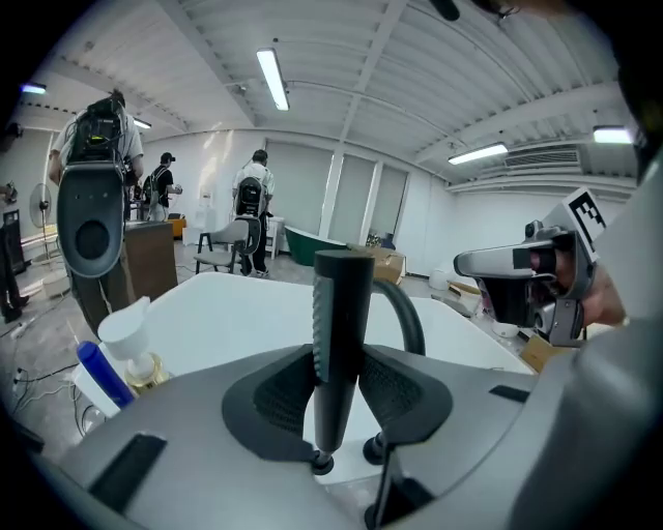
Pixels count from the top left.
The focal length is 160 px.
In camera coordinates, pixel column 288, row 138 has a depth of two hundred sixty centimetres.
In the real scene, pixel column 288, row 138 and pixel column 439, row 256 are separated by four hundred sixty-two centimetres, point to point.
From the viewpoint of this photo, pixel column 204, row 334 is fifty-five centimetres away.
